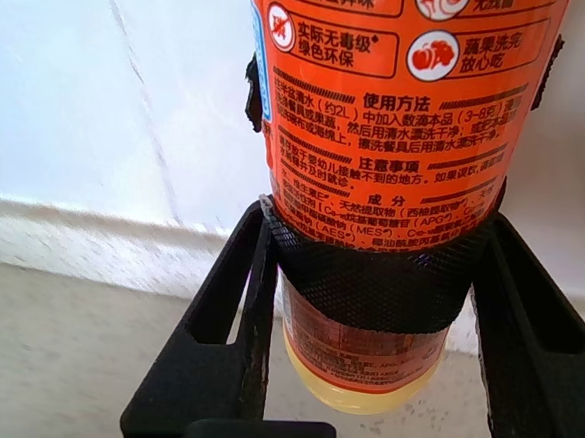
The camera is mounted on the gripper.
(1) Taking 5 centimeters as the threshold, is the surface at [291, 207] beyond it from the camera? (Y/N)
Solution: Y
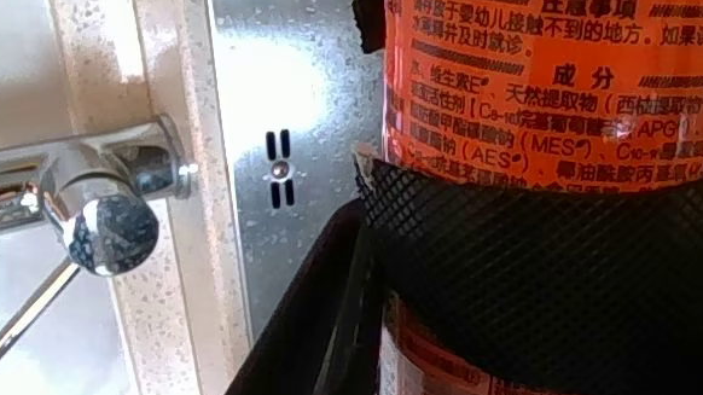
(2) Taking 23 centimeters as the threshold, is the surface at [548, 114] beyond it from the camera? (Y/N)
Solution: N
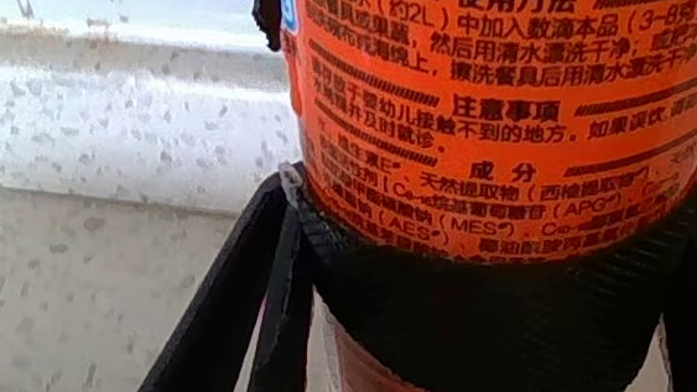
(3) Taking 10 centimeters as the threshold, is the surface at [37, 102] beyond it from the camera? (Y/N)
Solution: Y
